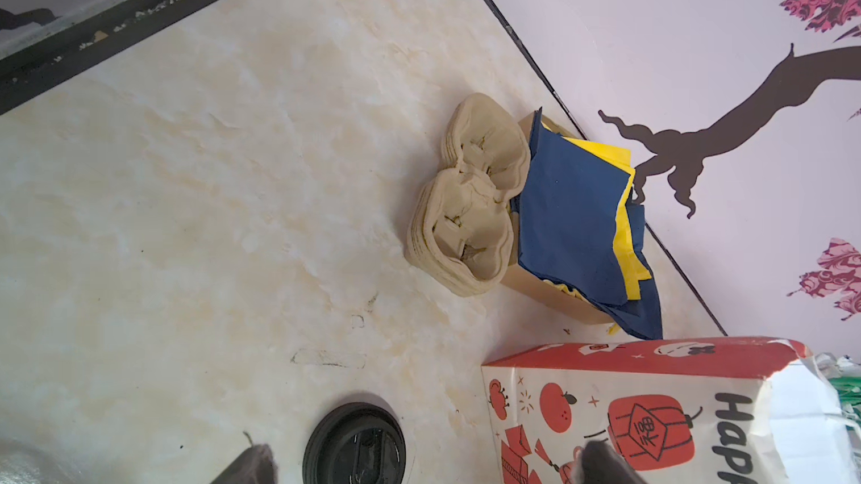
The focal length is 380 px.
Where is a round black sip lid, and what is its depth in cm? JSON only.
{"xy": [354, 457], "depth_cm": 31.2}
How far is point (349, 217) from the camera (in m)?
0.39
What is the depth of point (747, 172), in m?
0.60
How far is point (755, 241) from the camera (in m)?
0.67
